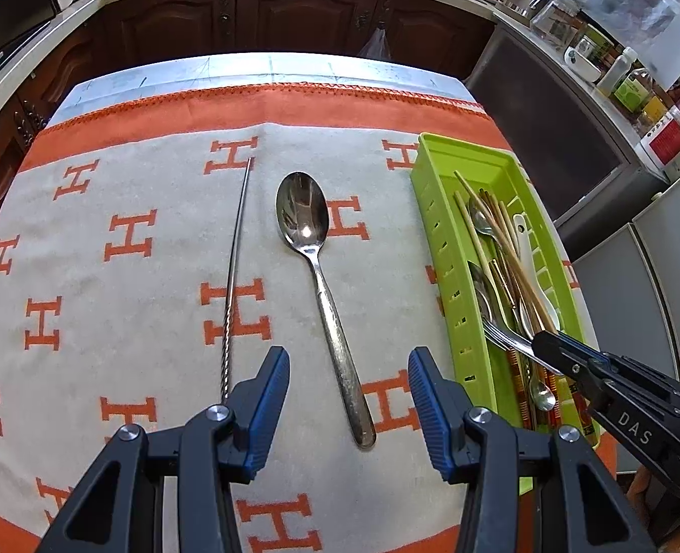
**how far is the point at [153, 421] from the point at [433, 244] in real life
[A] 13 cm
[B] 25 cm**
B

**Out of the point at [309, 310] and the point at [298, 100], which is closer in?
[A] the point at [298, 100]
[B] the point at [309, 310]**
B

**Which one is farther, camera-wise: the point at [203, 38] or the point at [433, 244]?
[A] the point at [203, 38]
[B] the point at [433, 244]**
A

**Depth estimate for the point at [150, 360], please.
[A] 37 cm
[B] 17 cm**
B

**what depth is the point at [153, 421] at
[A] 16 cm
[B] 8 cm
[C] 31 cm**
A

**Can you tell if the point at [319, 420] is more than 40 cm away from the camera?
[A] No
[B] Yes**
A

**If you stretched a string from the point at [150, 360] straight to the point at [203, 38], how long would it be?
[A] 80 cm
[B] 116 cm**
A

**Estimate how far the point at [298, 100] lies from the point at [319, 420] in the physical scene.
[A] 32 cm
[B] 124 cm
[C] 79 cm
[D] 50 cm**
A

